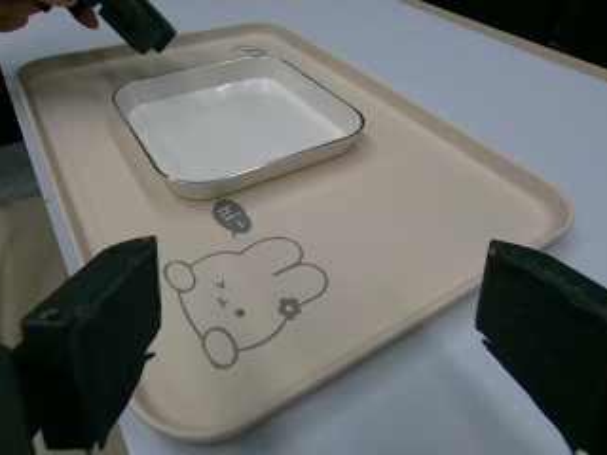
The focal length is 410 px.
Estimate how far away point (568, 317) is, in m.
0.074
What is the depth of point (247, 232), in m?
0.235
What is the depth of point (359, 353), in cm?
17.8
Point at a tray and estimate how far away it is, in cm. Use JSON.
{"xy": [236, 120], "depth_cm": 32.1}
